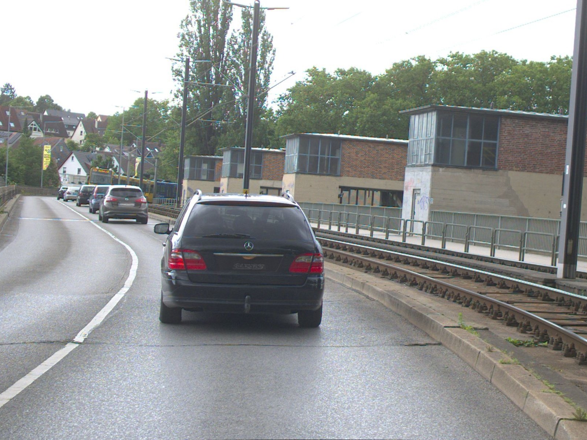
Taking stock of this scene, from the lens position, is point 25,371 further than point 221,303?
No

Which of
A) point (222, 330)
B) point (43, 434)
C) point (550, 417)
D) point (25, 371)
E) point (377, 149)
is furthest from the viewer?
point (377, 149)

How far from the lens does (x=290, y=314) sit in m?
12.7

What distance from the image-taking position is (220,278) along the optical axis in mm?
12521

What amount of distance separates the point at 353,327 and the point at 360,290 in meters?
4.56

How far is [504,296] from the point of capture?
59.4ft

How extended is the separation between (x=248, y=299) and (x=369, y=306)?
4.07m

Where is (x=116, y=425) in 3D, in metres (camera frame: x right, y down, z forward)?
(-1.15, 1.33, 8.22)

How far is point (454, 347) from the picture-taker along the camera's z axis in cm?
1241

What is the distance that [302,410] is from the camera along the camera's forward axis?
28.7 ft

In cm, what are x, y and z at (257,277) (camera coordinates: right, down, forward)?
(-36, 57, 1257)

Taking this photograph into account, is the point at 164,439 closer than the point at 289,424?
Yes

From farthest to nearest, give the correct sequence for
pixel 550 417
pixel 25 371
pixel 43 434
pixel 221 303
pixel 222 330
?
pixel 222 330 > pixel 221 303 > pixel 25 371 > pixel 550 417 > pixel 43 434

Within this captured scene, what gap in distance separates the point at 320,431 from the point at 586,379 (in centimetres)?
357

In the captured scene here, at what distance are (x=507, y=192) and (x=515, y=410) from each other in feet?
145

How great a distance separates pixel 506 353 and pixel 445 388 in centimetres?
114

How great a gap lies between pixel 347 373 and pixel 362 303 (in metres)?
6.05

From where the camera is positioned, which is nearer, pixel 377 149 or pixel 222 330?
pixel 222 330

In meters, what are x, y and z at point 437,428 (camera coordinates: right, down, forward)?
(0.95, 1.37, 8.35)

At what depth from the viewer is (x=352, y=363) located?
11.2 metres

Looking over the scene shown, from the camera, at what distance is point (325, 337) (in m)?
12.8

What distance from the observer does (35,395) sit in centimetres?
923

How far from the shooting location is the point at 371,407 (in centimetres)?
904
